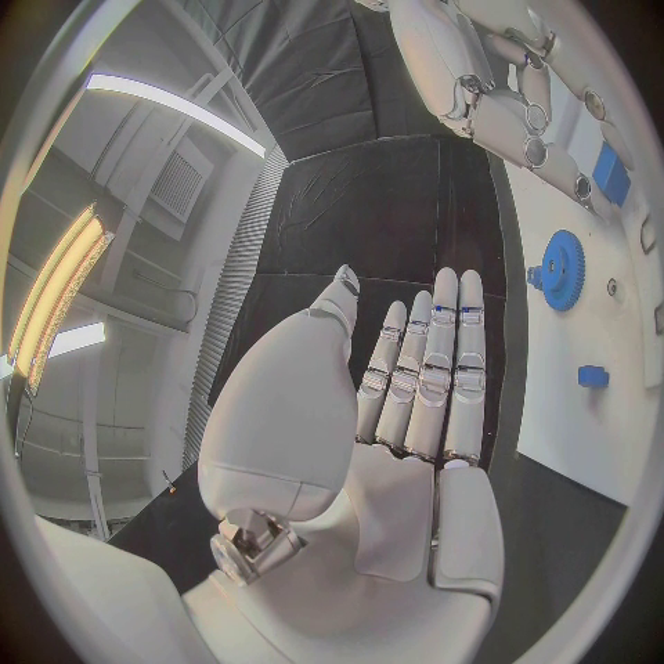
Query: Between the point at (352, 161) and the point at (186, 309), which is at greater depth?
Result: point at (186, 309)
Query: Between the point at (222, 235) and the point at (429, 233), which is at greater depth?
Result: point at (222, 235)
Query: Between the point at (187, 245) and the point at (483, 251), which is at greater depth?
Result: point at (187, 245)
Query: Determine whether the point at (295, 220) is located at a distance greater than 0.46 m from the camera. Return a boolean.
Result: True
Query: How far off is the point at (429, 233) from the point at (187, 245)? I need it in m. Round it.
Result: 1.82
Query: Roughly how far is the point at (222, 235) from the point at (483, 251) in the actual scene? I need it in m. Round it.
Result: 1.72
